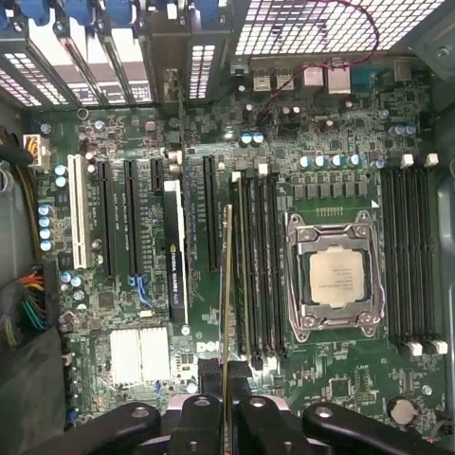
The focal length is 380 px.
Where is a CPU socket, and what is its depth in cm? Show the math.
Pixel: (337, 279)
Endpoints: (330, 225), (337, 327)
Size in pixels = √((337 - 330)² + (327 - 225)²) = 102 px
Real size ≈ 8.2 cm
Depth = focal length × real size / size in pixels = 380 × 8.2 / 102 = 30.5 cm
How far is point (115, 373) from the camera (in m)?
0.287
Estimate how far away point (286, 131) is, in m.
0.300
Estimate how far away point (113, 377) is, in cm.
28.8
